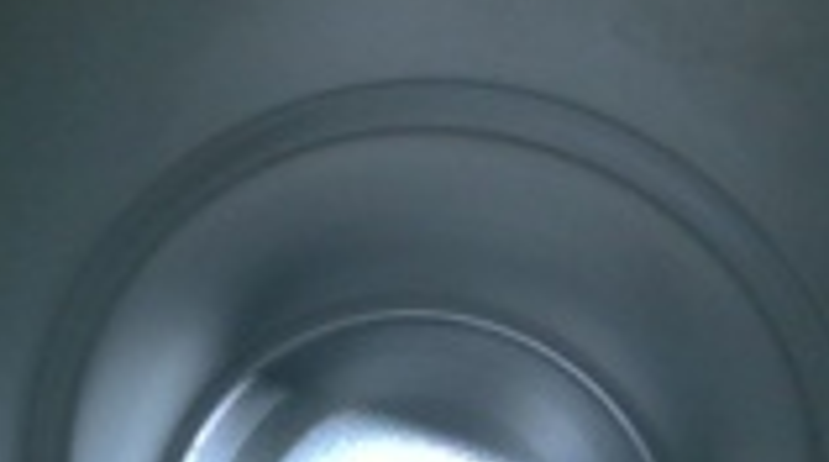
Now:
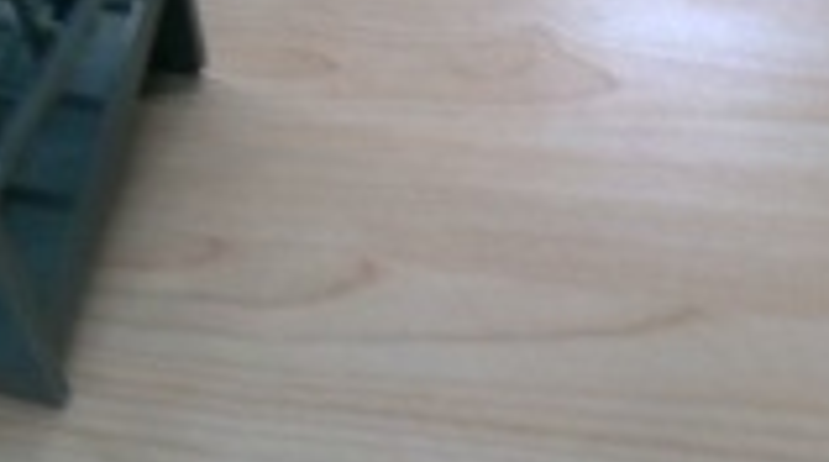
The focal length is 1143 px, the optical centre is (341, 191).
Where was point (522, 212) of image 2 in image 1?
out of view
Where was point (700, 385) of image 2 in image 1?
out of view
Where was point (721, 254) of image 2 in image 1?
out of view
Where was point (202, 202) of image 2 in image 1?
out of view
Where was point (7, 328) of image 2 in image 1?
out of view
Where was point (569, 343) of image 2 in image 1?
out of view
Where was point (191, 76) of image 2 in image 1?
out of view
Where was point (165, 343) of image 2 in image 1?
out of view
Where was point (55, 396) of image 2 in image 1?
out of view
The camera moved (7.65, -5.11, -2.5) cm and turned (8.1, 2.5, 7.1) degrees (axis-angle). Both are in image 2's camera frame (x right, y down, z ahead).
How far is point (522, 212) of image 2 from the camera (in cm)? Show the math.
Match in image 1: out of view, so can't triangulate
Depth by eye ≈ 24.6 cm
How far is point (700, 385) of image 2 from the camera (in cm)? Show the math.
Match in image 1: out of view, so can't triangulate
Depth by eye ≈ 21.7 cm
